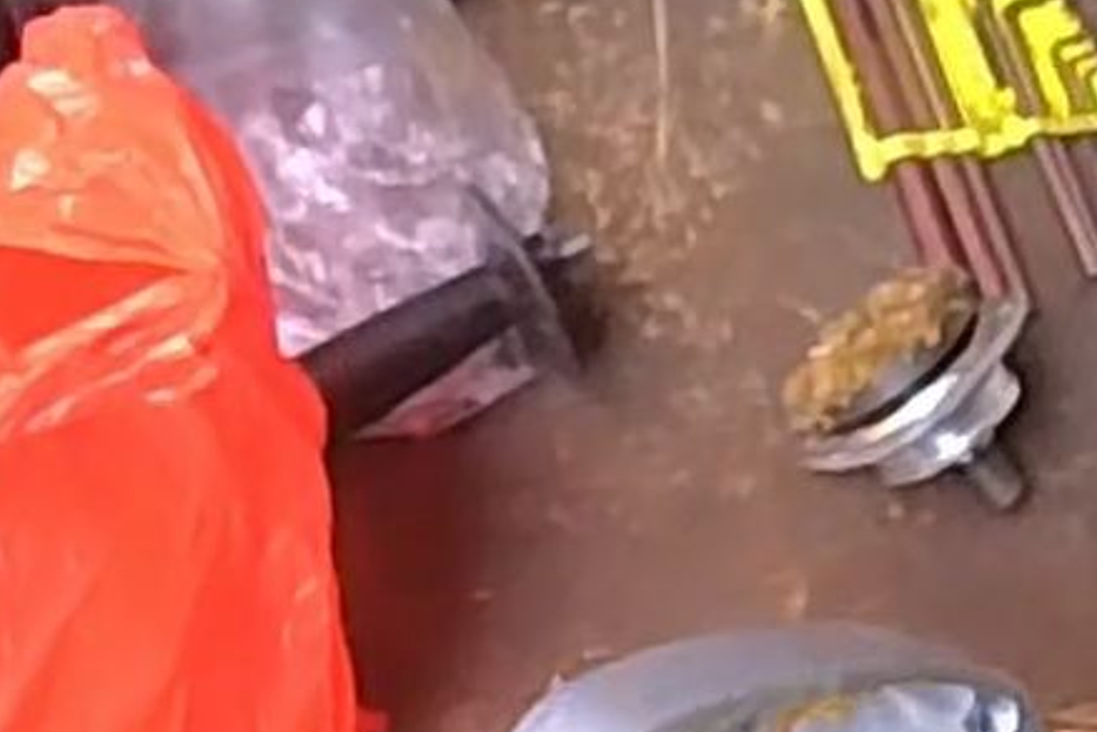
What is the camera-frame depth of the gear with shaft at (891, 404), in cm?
59.5
